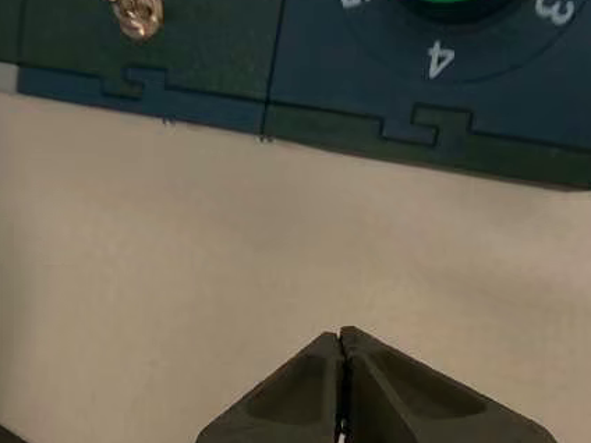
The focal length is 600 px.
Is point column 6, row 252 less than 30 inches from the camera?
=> yes
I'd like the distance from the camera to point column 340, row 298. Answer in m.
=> Approximately 0.270 meters.
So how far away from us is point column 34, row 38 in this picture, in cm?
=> Estimated at 21.4 centimeters.
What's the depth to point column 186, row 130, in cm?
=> Roughly 29.2 centimeters.
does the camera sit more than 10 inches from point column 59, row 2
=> no
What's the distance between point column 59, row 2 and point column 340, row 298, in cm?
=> My estimate is 16.4 centimeters.
